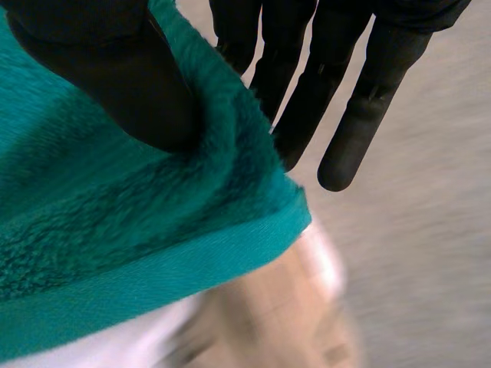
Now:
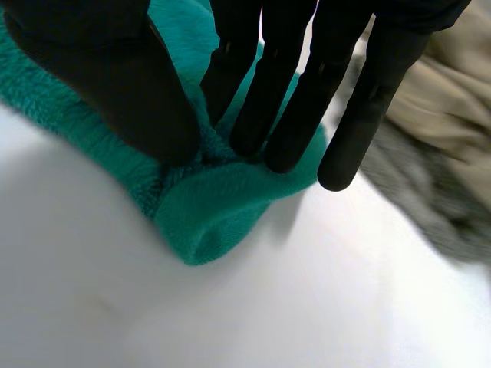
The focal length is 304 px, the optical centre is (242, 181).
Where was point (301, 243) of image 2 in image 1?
out of view
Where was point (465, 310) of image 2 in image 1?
out of view
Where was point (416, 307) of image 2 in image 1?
out of view
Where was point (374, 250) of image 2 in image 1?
out of view
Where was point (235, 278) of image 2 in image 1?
out of view
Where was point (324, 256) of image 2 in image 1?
out of view
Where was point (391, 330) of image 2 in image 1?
out of view
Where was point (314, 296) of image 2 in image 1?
out of view
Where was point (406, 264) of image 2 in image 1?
out of view
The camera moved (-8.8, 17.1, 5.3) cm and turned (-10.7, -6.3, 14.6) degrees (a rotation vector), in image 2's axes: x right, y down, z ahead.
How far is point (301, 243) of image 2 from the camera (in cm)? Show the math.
Match in image 1: out of view, so can't triangulate
Estimated depth ≈ 16.2 cm
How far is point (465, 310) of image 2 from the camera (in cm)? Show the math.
Match in image 1: out of view, so can't triangulate
Estimated depth ≈ 21.8 cm
